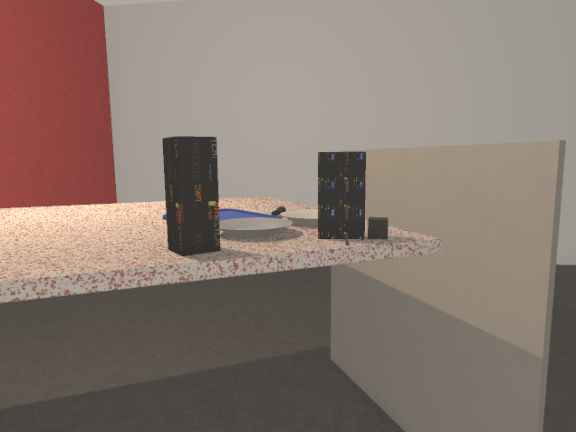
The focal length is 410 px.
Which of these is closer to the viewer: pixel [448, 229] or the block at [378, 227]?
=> The block at [378, 227]
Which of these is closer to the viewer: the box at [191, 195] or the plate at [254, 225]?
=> The box
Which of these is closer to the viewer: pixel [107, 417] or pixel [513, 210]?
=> Pixel [513, 210]
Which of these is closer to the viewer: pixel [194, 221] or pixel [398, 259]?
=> Pixel [194, 221]
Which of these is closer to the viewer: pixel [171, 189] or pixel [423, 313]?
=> Pixel [171, 189]
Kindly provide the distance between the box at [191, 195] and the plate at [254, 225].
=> 29.0 cm
